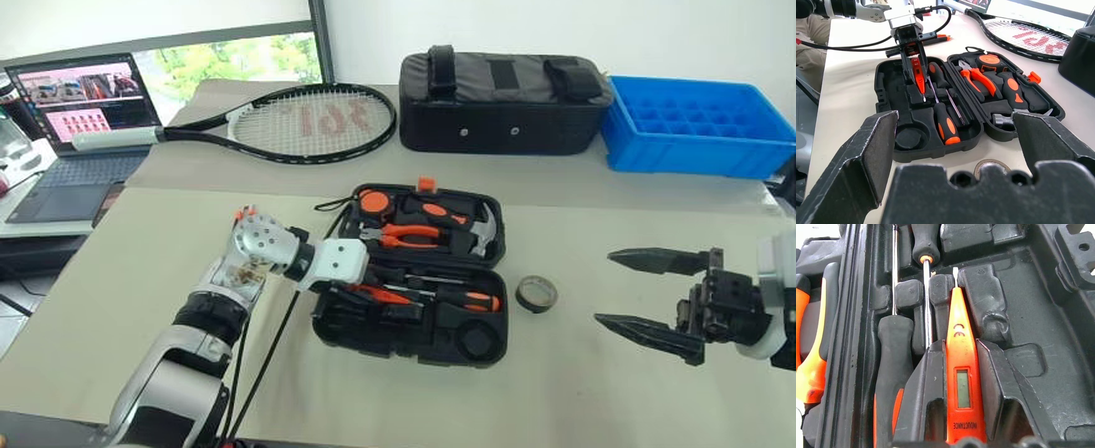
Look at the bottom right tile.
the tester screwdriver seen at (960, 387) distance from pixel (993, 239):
10.2 centimeters
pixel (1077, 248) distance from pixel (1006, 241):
4.5 centimeters
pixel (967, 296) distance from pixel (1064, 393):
7.3 centimeters
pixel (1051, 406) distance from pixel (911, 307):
9.5 centimeters
